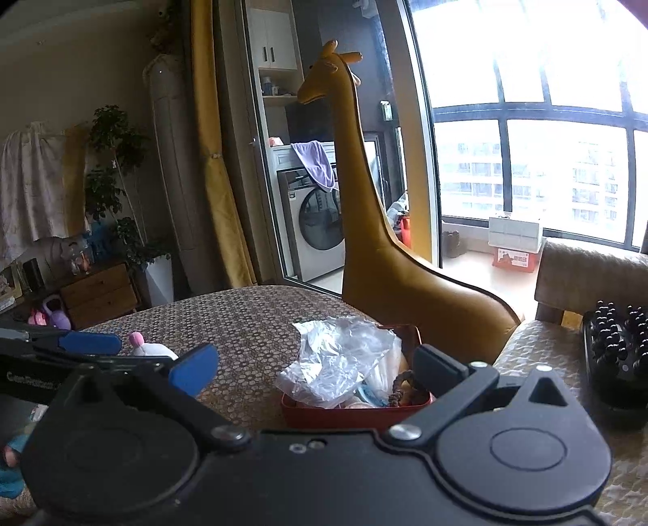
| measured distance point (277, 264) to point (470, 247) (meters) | 1.57 |
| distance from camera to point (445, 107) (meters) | 2.07 |
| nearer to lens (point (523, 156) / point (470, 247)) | point (523, 156) |
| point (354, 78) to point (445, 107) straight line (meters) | 1.77 |
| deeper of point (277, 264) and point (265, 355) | point (277, 264) |
